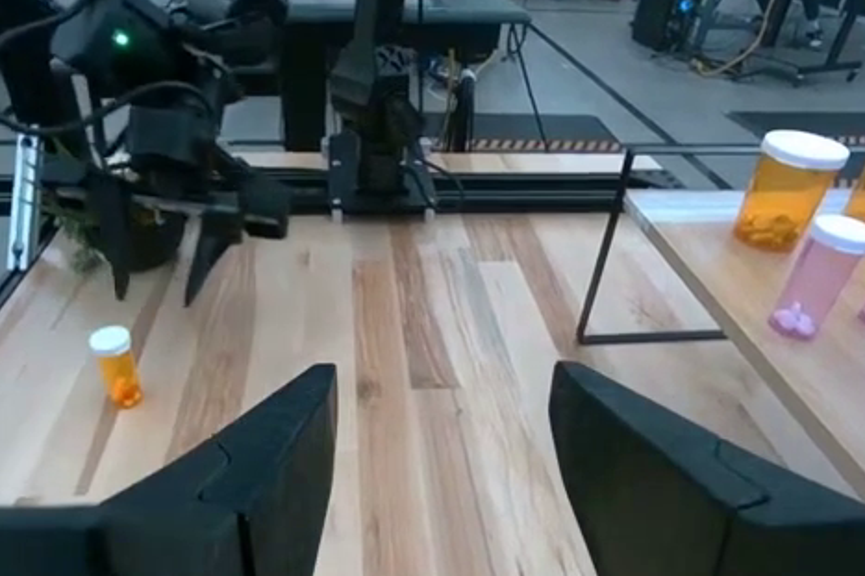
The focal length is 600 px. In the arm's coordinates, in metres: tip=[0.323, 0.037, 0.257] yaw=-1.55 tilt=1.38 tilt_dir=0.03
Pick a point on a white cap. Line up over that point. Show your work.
White cap: at (802, 150)
Going straight down, the gripper lands: below the image
Offset right in the image ≈ 0.235 m
Offset up in the image ≈ 0.266 m
Image right, in the arm's axes = (cos(yaw), sin(yaw)) = (cos(-1.55), sin(-1.55)) = (0.021, -1.000)
Image up, in the arm's axes = (-sin(yaw), cos(yaw)) = (1.000, 0.021)
Move = offset right * image right + offset up * image up = 0.235 * (0.021, -1.000) + 0.266 * (1.000, 0.021) = (0.271, -0.229) m
Goal = tip + move = (0.323, 0.037) + (0.271, -0.229) = (0.594, -0.192) m
Length of the move = sqrt(0.271^2 + (-0.229)^2) = 0.355 m
Lined up before the move (within 0.02 m)? 0.355 >= 0.02, so no
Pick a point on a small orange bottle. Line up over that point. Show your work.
Small orange bottle: at (112, 338)
Going straight down, the gripper lands: below the image
Offset right in the image ≈ -0.209 m
Offset up in the image ≈ 0.258 m
Image right, in the arm's axes = (cos(yaw), sin(yaw)) = (cos(-1.55), sin(-1.55)) = (0.021, -1.000)
Image up, in the arm's axes = (-sin(yaw), cos(yaw)) = (1.000, 0.021)
Move = offset right * image right + offset up * image up = -0.209 * (0.021, -1.000) + 0.258 * (1.000, 0.021) = (0.254, 0.214) m
Goal = tip + move = (0.323, 0.037) + (0.254, 0.214) = (0.577, 0.251) m
Length of the move = sqrt(0.254^2 + 0.214^2) = 0.332 m
Lined up before the move (within 0.02 m)? 0.332 >= 0.02, so no
